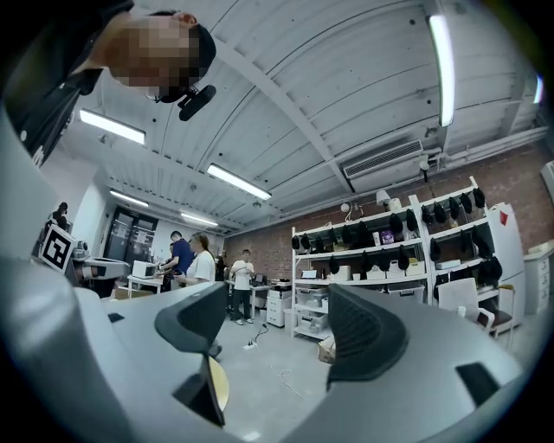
Find the distance between pixel (293, 217) and the camera.
a. 2.08 metres
b. 3.48 metres
Answer: b.
Camera distance of pixel (358, 171)?
a. 3.28 metres
b. 1.82 metres
c. 5.92 metres
Answer: b.
Please determine how far apart pixel (341, 165) and pixel (320, 118) are.
a. 1.54 metres
b. 1.00 metres
Answer: b.
